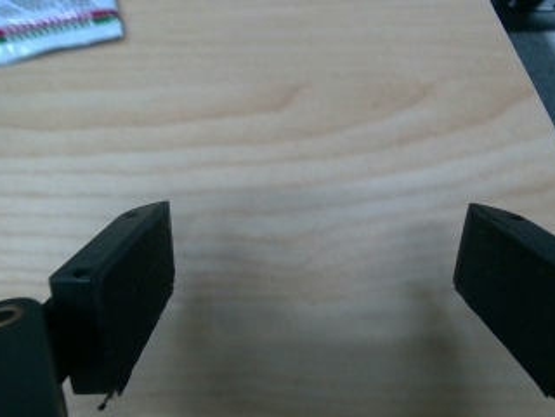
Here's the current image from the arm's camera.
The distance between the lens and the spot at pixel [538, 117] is 14.4 cm.
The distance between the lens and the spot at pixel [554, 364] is 6.7 cm.
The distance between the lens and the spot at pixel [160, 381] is 10.1 cm.
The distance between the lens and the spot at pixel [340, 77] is 15.3 cm.
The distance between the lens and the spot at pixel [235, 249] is 11.8 cm.
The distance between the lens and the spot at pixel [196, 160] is 13.4 cm.
